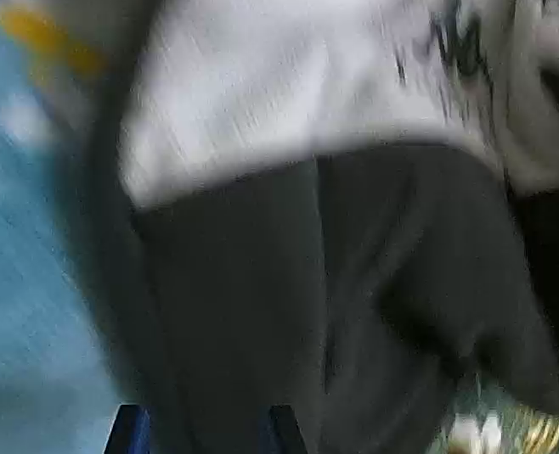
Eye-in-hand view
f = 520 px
[request] What is the distance between the camera and pixel (389,165)?
[A] 12.4 cm
[B] 7.4 cm
[C] 21.0 cm
[reply] [C]
[request] Of pixel (31,238) and pixel (128,392), which one is farther from the camera?
[A] pixel (31,238)
[B] pixel (128,392)
[reply] [B]
[request] In this image, is pixel (551,73) over 54 cm away from the camera?
[A] No
[B] Yes
[reply] [A]
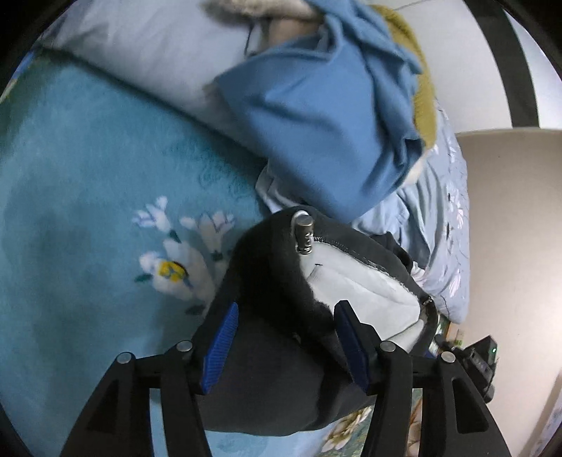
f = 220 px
[request] What is the distance between the camera and pixel (357,355)?
[A] 2.5 cm
[B] 4.4 cm
[C] 7.7 cm
[reply] [C]
[request] Of pixel (254,179) and pixel (325,169), which one is farther from the camera?
[A] pixel (254,179)
[B] pixel (325,169)
[reply] [A]
[request] In this image, is pixel (233,178) over 12 cm away from the camera?
[A] Yes
[B] No
[reply] [A]
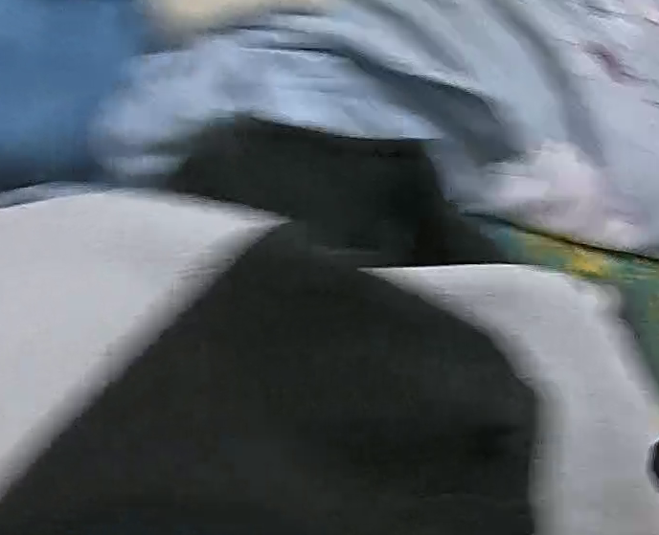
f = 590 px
[request] What is the distance between the camera and pixel (342,390)?
[A] 19.7 cm
[B] 29.4 cm
[reply] [A]
[request] Of pixel (103,11) and pixel (655,367), which one is farther from the camera?
[A] pixel (655,367)
[B] pixel (103,11)
[reply] [A]
[request] In this image, is pixel (577,479) over 40 cm away from the camera?
[A] Yes
[B] No
[reply] [B]
